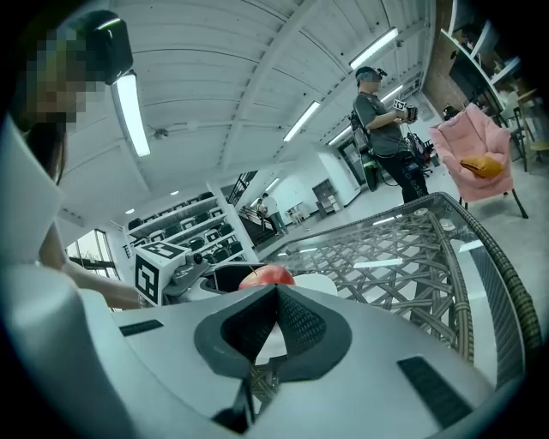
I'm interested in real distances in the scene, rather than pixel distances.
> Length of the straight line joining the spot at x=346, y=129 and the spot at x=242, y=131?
Around 384 cm
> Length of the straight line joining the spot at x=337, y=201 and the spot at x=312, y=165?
Around 166 cm
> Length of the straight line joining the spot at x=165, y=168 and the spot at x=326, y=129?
Around 527 cm
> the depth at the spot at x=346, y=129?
Around 386 cm
